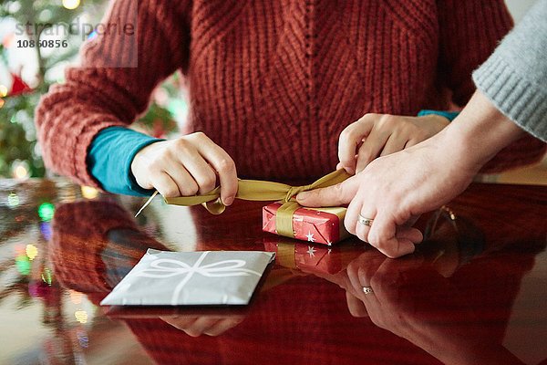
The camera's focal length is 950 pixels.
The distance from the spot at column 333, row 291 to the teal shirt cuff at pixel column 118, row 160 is 356 mm.
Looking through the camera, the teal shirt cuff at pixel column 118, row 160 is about 1028 mm away.
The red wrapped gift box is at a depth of 879 mm.
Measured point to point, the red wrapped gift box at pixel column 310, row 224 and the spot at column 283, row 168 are 360 mm apart.
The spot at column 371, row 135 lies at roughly 966 mm from the camera.
